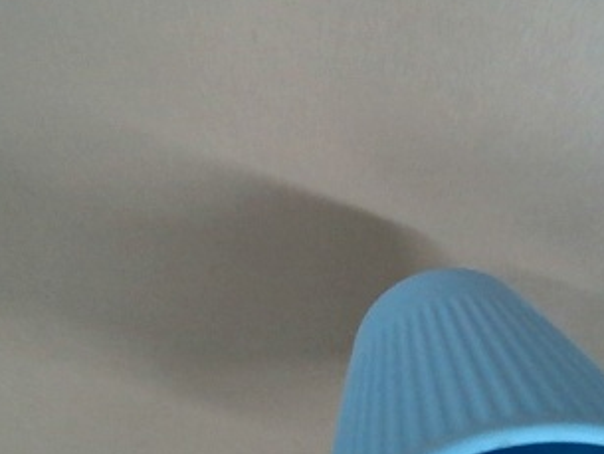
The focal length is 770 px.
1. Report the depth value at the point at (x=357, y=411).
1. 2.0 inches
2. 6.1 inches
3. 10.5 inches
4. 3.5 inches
2
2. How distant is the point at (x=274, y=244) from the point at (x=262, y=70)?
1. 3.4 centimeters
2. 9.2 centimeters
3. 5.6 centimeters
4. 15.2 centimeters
3
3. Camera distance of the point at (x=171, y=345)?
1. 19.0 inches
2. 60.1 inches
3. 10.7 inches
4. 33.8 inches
3
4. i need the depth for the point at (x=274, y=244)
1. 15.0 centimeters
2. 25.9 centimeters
2
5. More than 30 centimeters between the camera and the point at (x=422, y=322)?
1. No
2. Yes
1
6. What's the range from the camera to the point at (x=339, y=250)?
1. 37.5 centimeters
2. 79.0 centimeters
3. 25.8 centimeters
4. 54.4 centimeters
3
